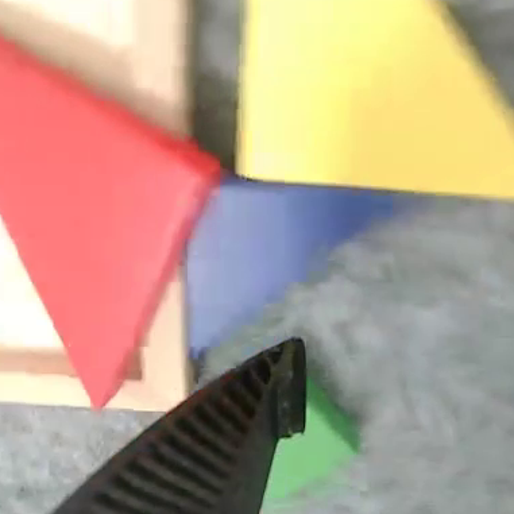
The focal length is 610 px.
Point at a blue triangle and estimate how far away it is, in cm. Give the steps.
Pixel: (261, 239)
Endpoints: (229, 180), (304, 279)
Size in pixels = sqrt((304 - 229)^2 + (279 - 180)^2) = 124 px
Physical size ≈ 3.0 cm
Distance = focal length * physical size / size in pixels = 610 * 3.0 / 124 = 14.8 cm
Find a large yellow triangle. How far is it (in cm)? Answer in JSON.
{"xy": [368, 92], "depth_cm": 12.2}
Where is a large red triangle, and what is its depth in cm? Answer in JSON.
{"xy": [99, 196], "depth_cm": 12.7}
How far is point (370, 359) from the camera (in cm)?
16.2
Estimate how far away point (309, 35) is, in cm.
11.8
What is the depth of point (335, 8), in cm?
11.6
